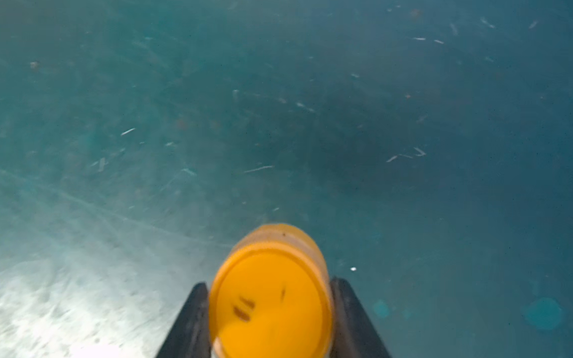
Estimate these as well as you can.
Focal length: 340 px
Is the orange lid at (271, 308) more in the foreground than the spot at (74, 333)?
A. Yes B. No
A
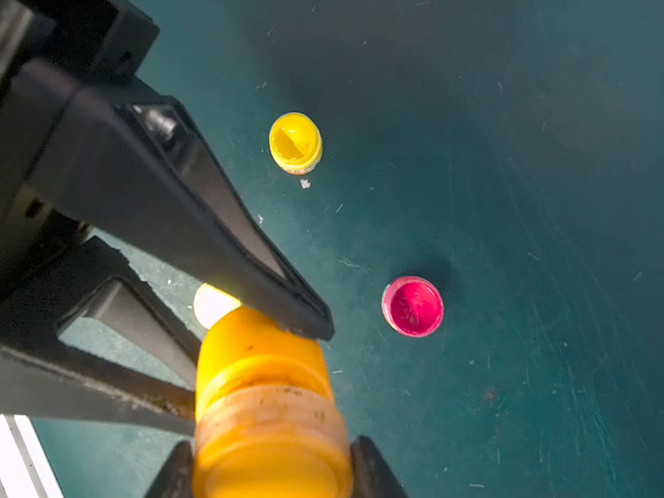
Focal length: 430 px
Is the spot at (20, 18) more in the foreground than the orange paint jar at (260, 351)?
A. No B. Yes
B
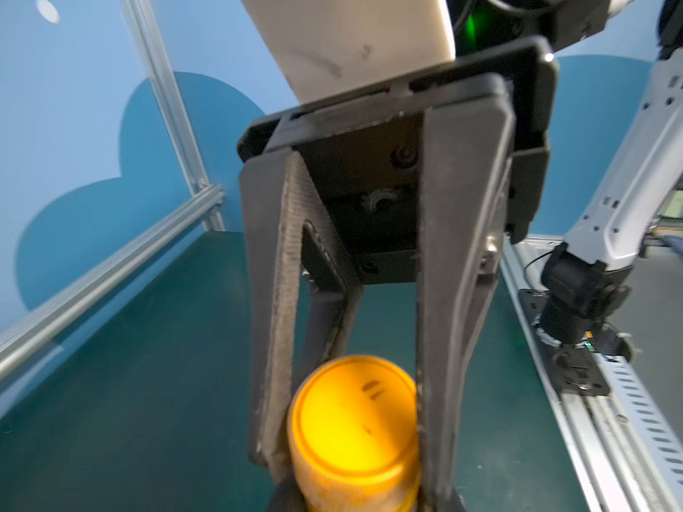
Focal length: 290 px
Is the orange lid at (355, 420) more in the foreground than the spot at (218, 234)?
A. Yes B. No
A
